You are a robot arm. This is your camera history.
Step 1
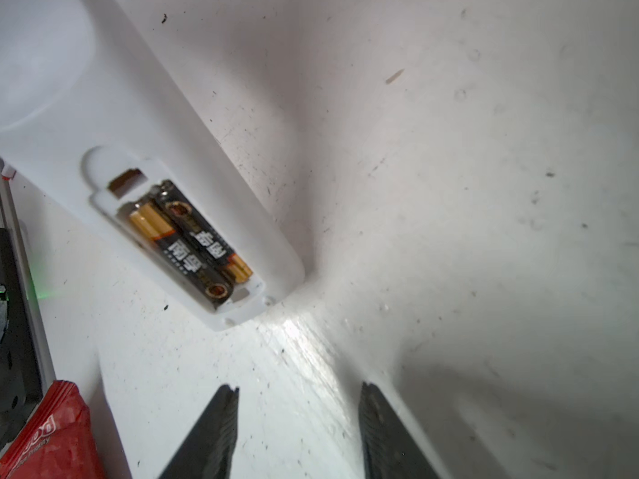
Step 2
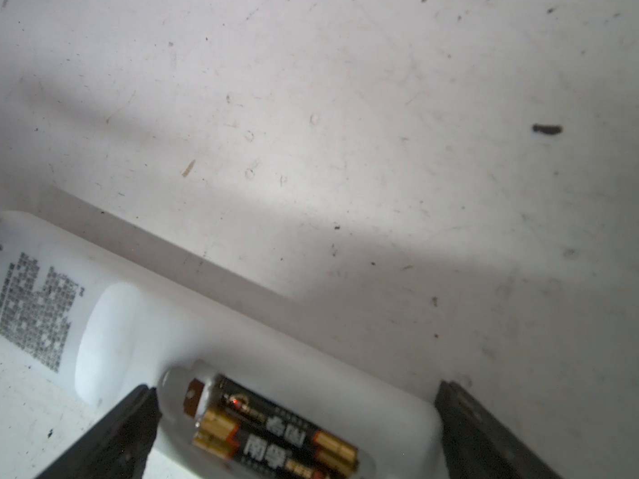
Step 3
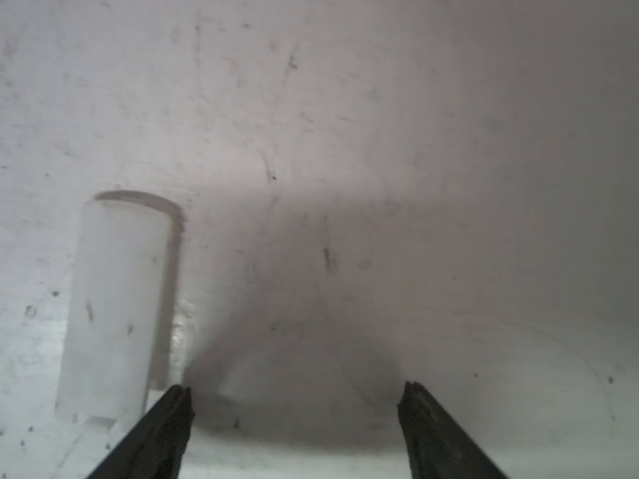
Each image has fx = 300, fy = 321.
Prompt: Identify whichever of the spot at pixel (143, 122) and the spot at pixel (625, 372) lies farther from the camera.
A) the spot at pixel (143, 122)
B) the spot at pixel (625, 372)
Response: B

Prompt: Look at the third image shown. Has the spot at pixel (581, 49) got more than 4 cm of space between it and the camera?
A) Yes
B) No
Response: A

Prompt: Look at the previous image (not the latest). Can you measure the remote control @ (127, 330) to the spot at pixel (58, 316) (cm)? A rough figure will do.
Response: 3 cm.

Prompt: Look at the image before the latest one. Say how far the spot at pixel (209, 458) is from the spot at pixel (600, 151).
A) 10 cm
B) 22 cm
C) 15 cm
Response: C

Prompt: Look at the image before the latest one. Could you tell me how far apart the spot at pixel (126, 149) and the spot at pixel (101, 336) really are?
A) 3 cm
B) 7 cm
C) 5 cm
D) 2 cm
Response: B

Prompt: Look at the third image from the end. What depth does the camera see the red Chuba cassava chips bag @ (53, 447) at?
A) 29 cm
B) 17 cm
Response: B

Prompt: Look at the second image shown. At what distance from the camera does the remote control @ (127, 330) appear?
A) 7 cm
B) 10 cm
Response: B

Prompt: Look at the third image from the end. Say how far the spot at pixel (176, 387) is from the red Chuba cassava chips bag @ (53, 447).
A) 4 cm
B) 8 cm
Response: B

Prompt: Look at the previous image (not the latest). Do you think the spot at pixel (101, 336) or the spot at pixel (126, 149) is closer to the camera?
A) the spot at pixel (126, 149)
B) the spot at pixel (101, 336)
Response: B

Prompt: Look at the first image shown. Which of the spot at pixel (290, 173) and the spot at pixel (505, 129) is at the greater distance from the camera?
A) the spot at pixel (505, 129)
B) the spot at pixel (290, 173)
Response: B

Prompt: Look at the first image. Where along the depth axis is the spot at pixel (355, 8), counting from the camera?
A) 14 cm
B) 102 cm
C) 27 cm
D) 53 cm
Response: A

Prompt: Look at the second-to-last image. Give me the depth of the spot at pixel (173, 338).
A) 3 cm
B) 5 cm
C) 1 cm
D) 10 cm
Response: D

